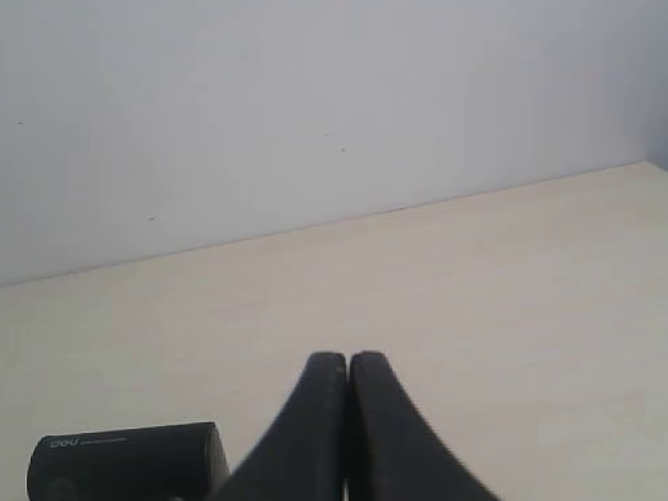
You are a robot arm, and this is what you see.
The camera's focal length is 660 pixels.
The spot at [503, 100] — depth in centimetres? Roughly is fine. 62
The spot at [377, 315] — depth in centimetres? Roughly is fine. 51
The spot at [128, 22] — depth in centimetres? Roughly is fine. 54
The spot at [64, 404] — depth in centimetres? Roughly is fine. 48
The spot at [342, 131] — depth in centimetres? Roughly is fine. 61
The spot at [512, 72] — depth in centimetres? Roughly is fine. 60
What distance separates the spot at [83, 12] from the camera in centimetres? Roughly is fine. 53
